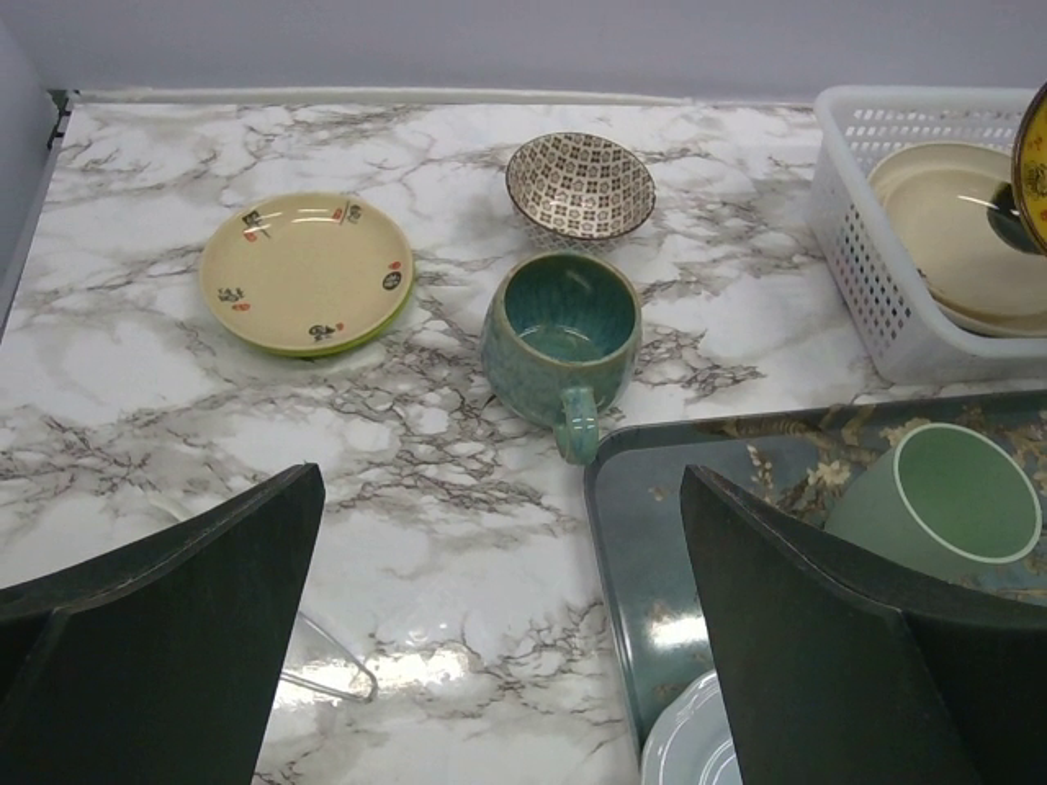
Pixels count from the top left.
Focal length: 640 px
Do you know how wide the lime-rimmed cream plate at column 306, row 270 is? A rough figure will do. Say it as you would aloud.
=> six inches
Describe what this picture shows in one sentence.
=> Two dark gripper fingers reach over a white marble-patterned surface set with a cream plate, a patterned bowl, a teal mug, a floral tray with a green cup and a pale plate, and a white basket of dishes.
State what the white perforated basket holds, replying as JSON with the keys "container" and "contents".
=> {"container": "white perforated basket", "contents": "cream-coloured dishes"}
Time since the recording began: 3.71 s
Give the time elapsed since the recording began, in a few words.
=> 3.71 seconds
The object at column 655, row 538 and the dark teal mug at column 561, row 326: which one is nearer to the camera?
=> the object at column 655, row 538
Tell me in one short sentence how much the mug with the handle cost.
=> The photo can't show what the mug cost, so I can't tell.
